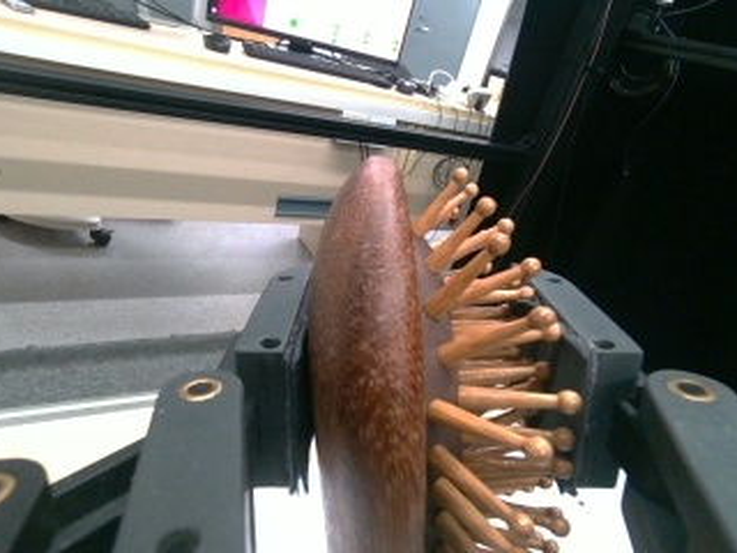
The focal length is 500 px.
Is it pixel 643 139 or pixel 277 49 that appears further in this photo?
pixel 277 49

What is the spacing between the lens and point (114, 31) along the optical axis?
44.33 inches

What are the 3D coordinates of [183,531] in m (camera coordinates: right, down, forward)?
(-0.018, 0.025, 0.048)

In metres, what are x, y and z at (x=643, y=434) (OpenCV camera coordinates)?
(0.039, 0.023, 0.071)

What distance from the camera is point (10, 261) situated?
1.50 meters

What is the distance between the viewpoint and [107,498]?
65 mm

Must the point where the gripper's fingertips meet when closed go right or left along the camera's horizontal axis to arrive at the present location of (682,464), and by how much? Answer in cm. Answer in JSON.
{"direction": "right", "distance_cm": 2.8}

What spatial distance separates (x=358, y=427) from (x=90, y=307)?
5.152 feet

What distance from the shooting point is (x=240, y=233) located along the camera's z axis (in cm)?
204.9

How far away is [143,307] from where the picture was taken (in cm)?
148.3

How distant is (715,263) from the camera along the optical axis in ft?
3.70

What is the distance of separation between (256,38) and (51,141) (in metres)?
0.67

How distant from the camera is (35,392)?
1.12 meters

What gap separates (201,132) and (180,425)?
1269 millimetres

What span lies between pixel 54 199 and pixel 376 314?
1.33 meters

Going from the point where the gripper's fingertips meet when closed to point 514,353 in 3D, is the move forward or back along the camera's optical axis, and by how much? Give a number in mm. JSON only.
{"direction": "back", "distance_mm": 18}

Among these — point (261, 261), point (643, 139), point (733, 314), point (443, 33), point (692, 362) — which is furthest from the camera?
point (443, 33)

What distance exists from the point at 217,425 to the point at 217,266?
181.0 cm

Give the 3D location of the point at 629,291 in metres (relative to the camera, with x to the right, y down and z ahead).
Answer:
(0.682, 0.039, 1.306)

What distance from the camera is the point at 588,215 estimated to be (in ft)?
4.54

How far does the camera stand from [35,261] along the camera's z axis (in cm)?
153.7

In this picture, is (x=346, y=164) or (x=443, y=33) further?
(x=443, y=33)

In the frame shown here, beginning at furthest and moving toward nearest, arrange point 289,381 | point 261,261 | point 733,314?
point 261,261 > point 733,314 > point 289,381

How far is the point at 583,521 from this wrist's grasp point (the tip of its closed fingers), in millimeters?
352

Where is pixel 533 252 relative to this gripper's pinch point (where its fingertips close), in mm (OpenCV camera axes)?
(448, -75, 1281)

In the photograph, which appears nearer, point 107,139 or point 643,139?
point 107,139

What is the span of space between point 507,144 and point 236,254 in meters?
1.09
